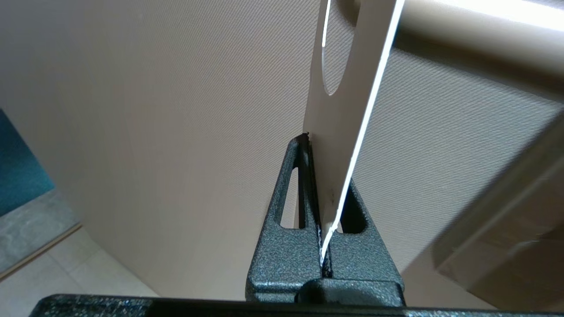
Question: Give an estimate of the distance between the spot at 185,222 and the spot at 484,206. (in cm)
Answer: 37.8

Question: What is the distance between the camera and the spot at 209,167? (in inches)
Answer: 11.9

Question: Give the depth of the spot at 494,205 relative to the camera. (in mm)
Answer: 152

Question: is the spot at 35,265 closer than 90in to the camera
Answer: yes

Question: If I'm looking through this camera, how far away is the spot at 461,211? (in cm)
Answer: 17.0

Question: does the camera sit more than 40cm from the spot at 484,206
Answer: no

